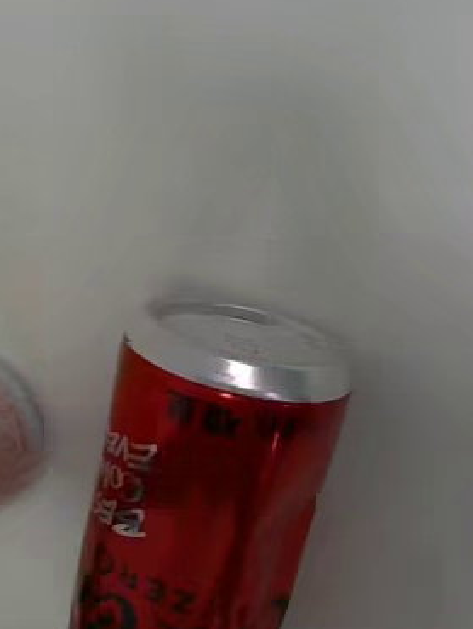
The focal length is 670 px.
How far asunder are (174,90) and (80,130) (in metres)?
0.031

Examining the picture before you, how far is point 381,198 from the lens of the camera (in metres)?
0.159

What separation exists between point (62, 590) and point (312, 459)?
0.406 feet

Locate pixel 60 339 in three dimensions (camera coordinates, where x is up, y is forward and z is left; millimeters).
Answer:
(-8, 202, 53)

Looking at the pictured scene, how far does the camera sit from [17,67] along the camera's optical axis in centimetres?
19.5

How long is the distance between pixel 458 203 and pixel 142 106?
8.6 cm

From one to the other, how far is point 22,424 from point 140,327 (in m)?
0.048

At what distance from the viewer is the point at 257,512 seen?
0.132m

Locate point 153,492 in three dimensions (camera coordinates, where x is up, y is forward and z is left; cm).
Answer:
(-3.6, 13.3, 1.7)

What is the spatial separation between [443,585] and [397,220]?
93mm

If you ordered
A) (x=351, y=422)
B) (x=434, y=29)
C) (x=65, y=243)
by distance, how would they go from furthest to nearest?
(x=65, y=243)
(x=351, y=422)
(x=434, y=29)

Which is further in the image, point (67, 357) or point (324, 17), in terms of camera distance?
point (67, 357)

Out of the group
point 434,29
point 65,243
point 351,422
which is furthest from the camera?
point 65,243

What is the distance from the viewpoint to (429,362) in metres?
0.160

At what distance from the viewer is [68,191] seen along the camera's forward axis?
194 millimetres

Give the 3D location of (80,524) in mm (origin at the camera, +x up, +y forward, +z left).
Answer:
(-67, 210, 50)

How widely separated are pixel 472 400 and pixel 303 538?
5.2cm

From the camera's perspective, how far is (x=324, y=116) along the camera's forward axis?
16.2cm

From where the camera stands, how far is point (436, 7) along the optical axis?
149 millimetres

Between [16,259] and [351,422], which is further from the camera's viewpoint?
[16,259]

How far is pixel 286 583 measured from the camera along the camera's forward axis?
6.02 inches

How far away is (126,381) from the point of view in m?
0.136

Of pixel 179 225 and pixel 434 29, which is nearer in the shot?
pixel 434 29
